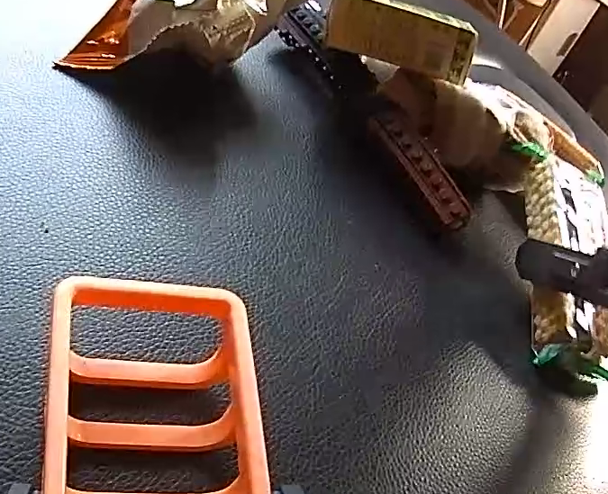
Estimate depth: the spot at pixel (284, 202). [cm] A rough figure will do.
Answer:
about 22 cm
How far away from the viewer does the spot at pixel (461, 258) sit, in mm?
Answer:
about 245 mm
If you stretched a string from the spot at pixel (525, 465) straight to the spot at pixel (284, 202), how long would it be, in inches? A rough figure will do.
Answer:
about 5 in
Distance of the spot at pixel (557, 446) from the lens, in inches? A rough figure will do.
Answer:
about 8 in
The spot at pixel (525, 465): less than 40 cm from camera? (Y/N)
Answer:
Y
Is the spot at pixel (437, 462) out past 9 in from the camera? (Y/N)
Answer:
N
